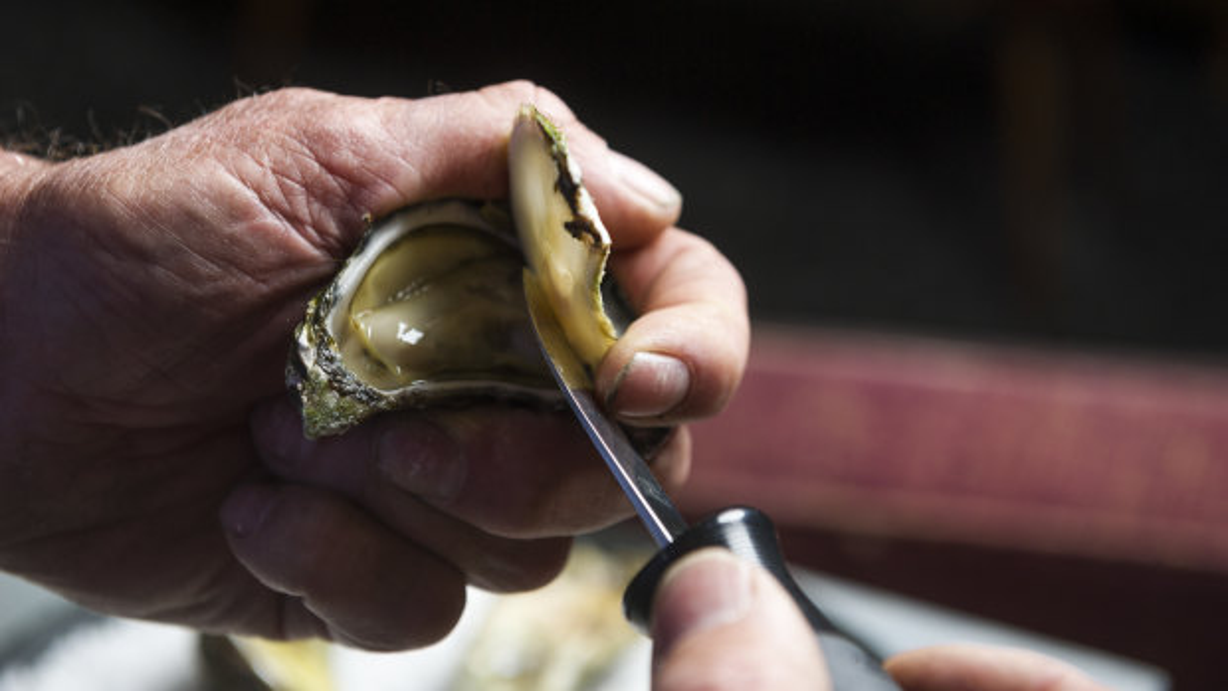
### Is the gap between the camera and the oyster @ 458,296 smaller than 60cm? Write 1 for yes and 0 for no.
1

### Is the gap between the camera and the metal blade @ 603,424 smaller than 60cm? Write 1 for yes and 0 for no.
1

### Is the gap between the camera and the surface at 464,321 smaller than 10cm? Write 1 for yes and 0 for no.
0

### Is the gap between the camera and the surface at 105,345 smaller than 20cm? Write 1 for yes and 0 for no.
0

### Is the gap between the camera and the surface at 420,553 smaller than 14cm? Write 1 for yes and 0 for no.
0

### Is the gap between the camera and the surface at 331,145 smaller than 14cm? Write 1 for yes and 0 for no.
0

